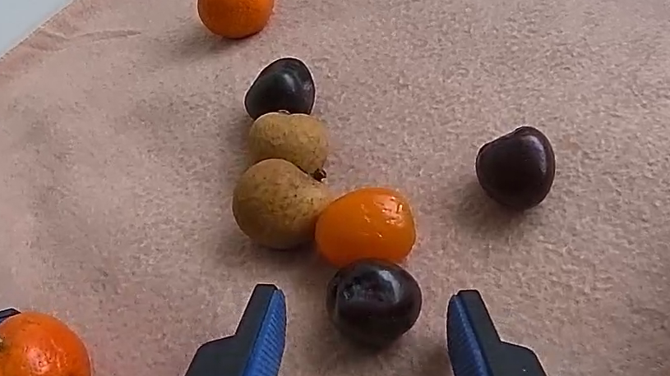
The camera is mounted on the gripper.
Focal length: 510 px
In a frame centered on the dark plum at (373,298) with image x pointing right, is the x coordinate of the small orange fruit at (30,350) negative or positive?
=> negative
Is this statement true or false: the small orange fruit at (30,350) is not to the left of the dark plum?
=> false
